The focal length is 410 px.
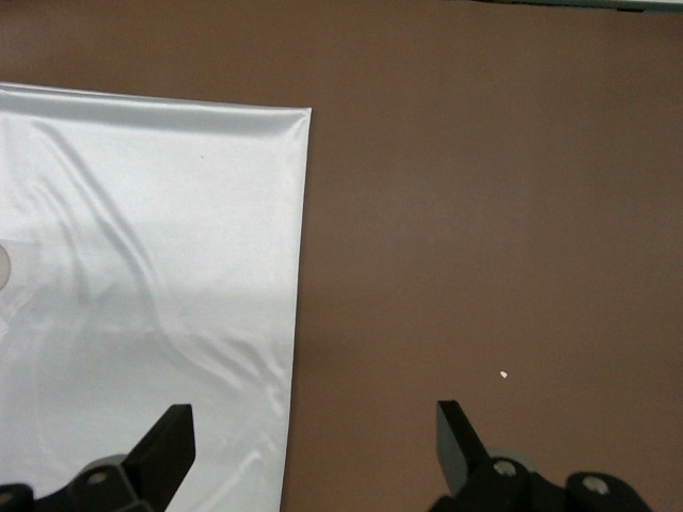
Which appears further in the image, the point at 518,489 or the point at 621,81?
the point at 621,81

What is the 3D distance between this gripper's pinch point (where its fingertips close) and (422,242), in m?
0.446

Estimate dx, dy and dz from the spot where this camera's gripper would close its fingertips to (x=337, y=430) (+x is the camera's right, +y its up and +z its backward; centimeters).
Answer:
(0.2, -18.9, -43.0)

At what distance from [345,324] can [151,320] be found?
10.93 inches

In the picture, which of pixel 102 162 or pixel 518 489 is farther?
pixel 102 162

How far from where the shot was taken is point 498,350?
589 millimetres

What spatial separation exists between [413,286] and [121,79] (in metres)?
0.508

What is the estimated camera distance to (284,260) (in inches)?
23.07

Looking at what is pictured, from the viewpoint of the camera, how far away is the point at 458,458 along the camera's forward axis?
0.397 ft

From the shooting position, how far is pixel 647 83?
577mm

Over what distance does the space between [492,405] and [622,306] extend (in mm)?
235

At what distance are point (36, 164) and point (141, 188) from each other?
153mm

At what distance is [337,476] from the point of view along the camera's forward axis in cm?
59.5

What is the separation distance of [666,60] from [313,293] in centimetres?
59.6

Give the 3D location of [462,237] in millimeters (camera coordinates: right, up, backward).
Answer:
(168, 29, -585)

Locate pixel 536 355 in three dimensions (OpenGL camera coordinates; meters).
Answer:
(0.276, -0.141, -0.589)

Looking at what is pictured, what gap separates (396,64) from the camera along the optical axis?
0.579 metres

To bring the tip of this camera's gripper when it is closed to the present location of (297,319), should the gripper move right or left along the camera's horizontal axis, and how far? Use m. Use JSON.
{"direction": "left", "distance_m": 0.056}

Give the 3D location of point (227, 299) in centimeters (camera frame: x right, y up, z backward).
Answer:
(-16.5, -5.9, -58.7)

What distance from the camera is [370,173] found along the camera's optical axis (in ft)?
1.914

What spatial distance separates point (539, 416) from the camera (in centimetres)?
59.1

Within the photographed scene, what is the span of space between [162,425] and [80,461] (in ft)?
2.019

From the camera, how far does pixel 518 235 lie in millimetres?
585

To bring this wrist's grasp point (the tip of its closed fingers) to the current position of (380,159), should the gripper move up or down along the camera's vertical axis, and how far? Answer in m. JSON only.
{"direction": "up", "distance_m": 0.198}
